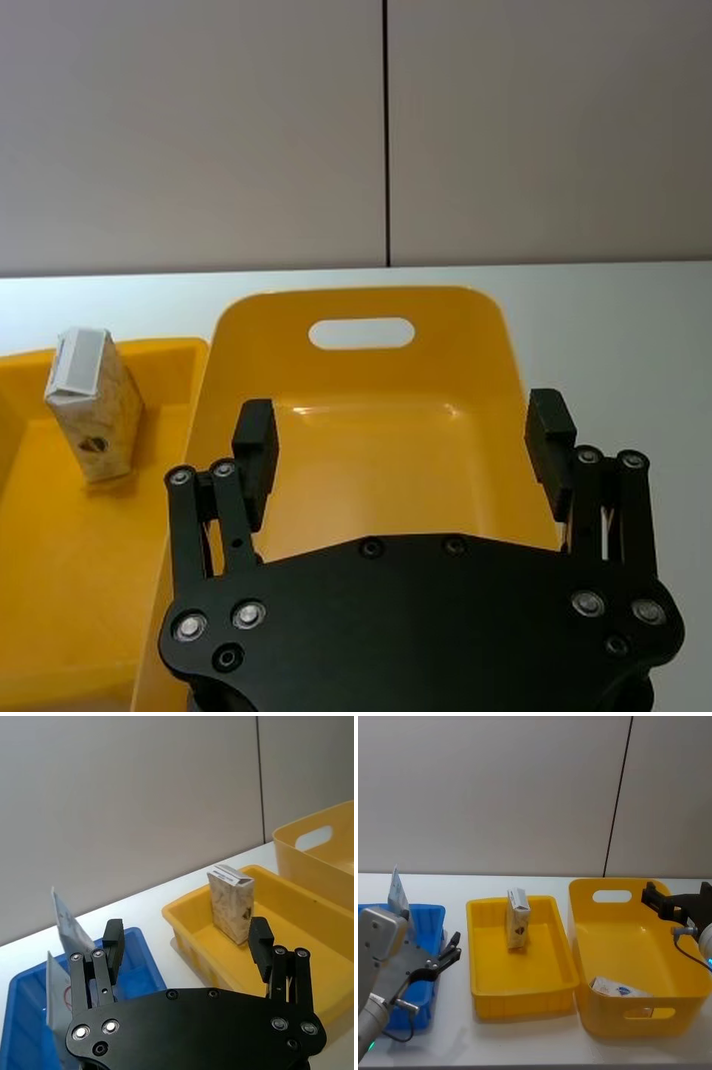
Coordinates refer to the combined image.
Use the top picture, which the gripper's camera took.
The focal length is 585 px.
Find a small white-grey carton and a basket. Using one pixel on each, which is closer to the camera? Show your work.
Small white-grey carton: at (97, 408), depth: about 40.9 cm
Basket: at (361, 334), depth: about 57.6 cm
Comparison: 40.9 < 57.6
Closer to the camera: small white-grey carton
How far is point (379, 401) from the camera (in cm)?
51.4
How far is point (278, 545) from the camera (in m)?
0.429
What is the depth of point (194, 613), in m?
0.113
